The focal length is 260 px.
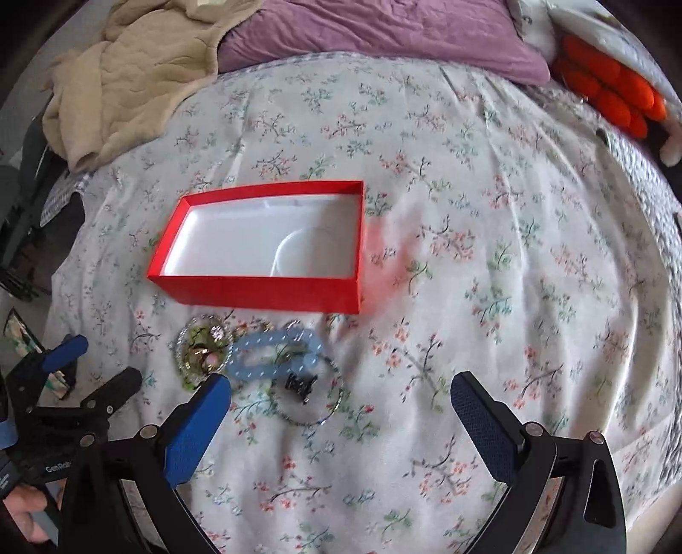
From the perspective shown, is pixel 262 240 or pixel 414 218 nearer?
pixel 262 240

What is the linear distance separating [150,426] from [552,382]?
26.3cm

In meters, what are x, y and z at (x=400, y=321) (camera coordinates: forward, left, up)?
(0.200, -0.045, -0.017)

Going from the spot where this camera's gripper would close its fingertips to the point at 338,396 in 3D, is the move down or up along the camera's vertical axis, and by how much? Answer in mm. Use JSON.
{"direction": "down", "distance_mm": 37}

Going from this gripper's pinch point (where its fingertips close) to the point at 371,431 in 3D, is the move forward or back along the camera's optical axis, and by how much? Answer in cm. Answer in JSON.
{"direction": "forward", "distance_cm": 4.5}

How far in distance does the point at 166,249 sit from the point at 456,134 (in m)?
0.37

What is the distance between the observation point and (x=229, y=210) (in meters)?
0.22

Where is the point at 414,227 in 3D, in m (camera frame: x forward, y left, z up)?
(0.233, -0.068, 0.067)

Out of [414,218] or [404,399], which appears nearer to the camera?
[404,399]

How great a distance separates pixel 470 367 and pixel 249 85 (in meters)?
0.52

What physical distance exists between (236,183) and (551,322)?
37.3 cm

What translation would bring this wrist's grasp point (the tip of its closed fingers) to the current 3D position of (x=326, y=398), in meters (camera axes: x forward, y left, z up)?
(0.062, 0.013, -0.039)

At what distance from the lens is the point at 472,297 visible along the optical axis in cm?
20.5

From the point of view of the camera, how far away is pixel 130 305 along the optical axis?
0.23 meters

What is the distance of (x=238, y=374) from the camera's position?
0.20 meters

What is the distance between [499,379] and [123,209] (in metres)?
0.57

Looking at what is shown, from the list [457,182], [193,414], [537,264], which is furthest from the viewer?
[457,182]

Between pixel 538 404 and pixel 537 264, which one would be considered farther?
pixel 537 264

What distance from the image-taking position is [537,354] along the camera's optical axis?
0.580 ft

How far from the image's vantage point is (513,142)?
0.860 ft

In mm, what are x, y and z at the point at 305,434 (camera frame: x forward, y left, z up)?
(180, 28, -103)

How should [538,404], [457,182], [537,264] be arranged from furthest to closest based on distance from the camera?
[457,182], [537,264], [538,404]

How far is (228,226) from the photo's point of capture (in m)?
0.21

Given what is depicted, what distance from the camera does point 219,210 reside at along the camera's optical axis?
0.22m

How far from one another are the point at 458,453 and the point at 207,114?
55.6cm

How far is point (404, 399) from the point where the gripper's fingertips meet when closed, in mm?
79

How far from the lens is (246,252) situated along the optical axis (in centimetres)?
20.3
